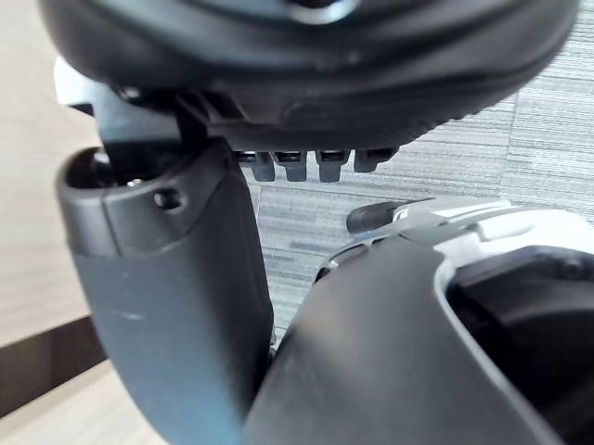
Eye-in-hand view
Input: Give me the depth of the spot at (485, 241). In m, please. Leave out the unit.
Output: 0.086
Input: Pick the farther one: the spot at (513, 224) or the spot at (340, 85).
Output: spot at (513, 224)
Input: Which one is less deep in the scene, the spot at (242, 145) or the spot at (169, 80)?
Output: spot at (169, 80)
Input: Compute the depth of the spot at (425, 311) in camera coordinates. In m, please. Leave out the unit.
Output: 0.063
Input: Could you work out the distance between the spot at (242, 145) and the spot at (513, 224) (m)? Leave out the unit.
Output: 0.090
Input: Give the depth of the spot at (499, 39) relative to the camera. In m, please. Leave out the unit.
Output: 0.041
